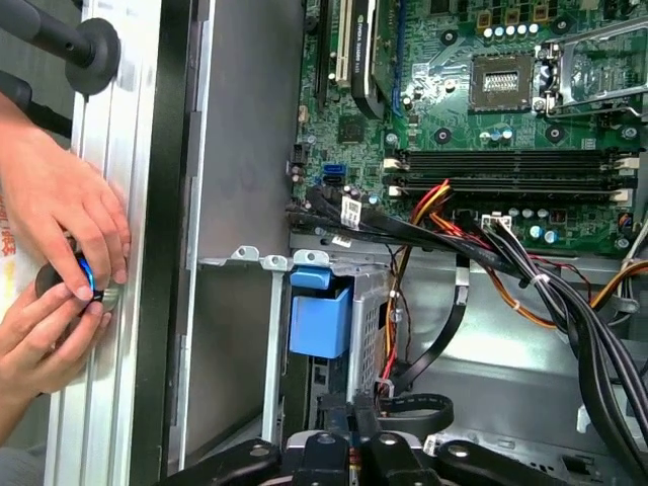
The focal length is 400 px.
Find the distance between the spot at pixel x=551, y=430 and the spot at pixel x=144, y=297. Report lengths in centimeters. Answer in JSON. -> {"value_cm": 29.0}
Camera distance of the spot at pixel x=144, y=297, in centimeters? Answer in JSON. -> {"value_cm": 19.4}
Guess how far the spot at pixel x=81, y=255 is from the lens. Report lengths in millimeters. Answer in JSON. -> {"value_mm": 389}
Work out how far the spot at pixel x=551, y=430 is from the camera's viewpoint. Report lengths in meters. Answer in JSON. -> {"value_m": 0.288}
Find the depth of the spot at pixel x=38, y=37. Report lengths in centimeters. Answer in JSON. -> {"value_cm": 37.6}
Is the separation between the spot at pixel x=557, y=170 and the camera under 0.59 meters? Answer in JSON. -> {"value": true}
